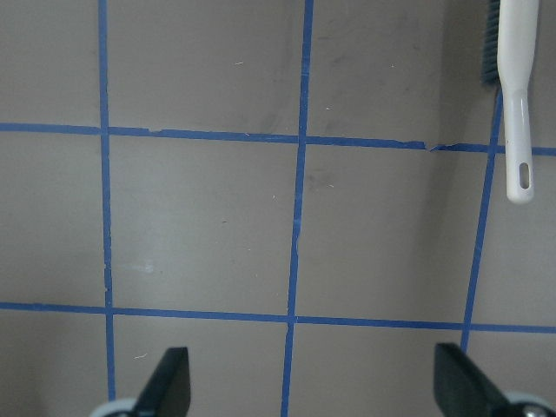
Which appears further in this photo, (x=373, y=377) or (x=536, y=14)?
(x=373, y=377)

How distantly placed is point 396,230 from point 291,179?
151 millimetres

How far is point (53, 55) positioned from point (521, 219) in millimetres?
615

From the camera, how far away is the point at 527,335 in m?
0.55

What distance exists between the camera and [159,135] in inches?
19.64

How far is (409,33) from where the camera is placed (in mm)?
475

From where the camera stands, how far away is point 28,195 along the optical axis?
1.686ft

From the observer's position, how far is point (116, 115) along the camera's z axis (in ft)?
1.62

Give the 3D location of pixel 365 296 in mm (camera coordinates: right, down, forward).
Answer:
(115, 116, 537)

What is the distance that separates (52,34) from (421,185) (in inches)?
19.07

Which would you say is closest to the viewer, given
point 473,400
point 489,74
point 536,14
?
point 473,400

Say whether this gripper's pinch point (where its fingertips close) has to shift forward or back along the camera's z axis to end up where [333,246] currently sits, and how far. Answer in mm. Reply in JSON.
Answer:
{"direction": "forward", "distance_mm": 364}

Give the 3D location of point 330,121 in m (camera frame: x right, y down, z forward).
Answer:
(0.063, -0.109, 0.494)

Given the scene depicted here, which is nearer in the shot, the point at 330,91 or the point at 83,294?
the point at 330,91

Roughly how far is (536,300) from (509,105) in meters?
0.27

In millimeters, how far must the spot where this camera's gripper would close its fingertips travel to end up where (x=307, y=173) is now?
362

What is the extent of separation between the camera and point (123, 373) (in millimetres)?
560

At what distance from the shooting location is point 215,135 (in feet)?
1.64

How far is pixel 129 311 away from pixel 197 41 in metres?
0.36

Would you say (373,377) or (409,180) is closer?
(409,180)

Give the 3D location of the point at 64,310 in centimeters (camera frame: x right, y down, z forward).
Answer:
(-29.0, 13.6, 54.3)

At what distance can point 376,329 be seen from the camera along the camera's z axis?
54.6cm

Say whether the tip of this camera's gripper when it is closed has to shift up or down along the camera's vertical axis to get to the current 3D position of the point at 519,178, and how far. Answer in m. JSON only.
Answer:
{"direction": "up", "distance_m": 0.091}

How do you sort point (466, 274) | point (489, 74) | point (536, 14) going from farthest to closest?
point (466, 274), point (489, 74), point (536, 14)

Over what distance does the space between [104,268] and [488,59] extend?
1.784 ft

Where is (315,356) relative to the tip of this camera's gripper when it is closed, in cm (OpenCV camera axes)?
(3.8, 14.4, 39.4)

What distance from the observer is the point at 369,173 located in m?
0.51
